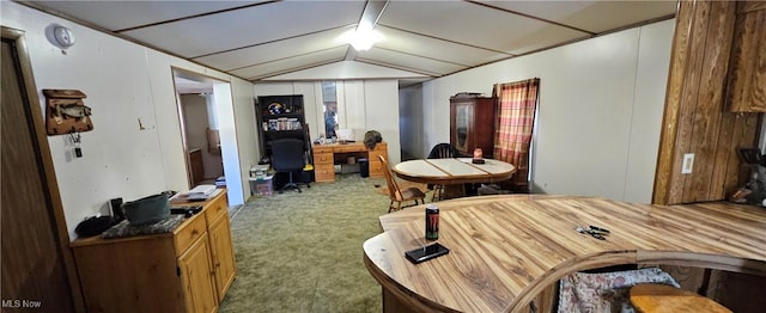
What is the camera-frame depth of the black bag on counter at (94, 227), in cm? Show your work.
Edges: (74, 230), (114, 219)
True size across the line of sight ≈ 23.3 cm
Size in the image = sqrt((114 - 74)^2 + (230 - 219)^2) = 41 px
Focal length ≈ 310 px
Distance from the camera = focal length * true size / size in the image = 310 * 23.3 / 41 = 176.2 cm
